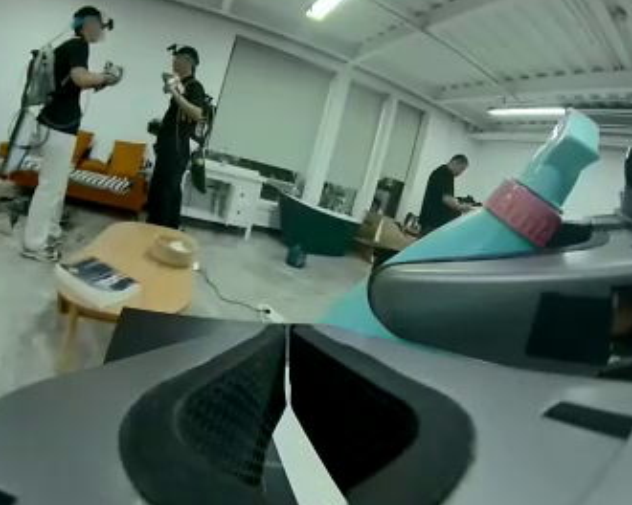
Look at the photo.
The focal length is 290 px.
Let me know the depth of point (43, 211).

142 centimeters

How far from the camera would you say point (510, 123) is?

428 centimeters

checking depth order, point (167, 37) or point (115, 264) nearer the camera?

point (115, 264)

